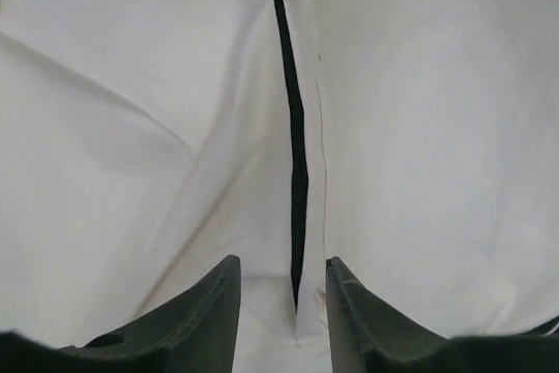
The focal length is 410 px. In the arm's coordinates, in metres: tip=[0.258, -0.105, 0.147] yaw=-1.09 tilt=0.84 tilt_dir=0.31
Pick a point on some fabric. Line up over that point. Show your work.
Fabric: at (461, 87)
Going straight down, the gripper lands at: (264, 243)
Offset right in the image: about 0.116 m
Offset up in the image: about 0.089 m
Image right, in the arm's axes = (cos(yaw), sin(yaw)) = (cos(-1.09), sin(-1.09)) = (0.462, -0.887)
Image up, in the arm's axes = (-sin(yaw), cos(yaw)) = (0.887, 0.462)
Move = offset right * image right + offset up * image up = 0.116 * (0.462, -0.887) + 0.089 * (0.887, 0.462) = (0.133, -0.062) m
Target = tip + move = (0.258, -0.105) + (0.133, -0.062) = (0.391, -0.167) m
Length of the move = sqrt(0.133^2 + (-0.062)^2) = 0.147 m
Lined up before moving (within 0.02 m)? 0.147 >= 0.02, so no
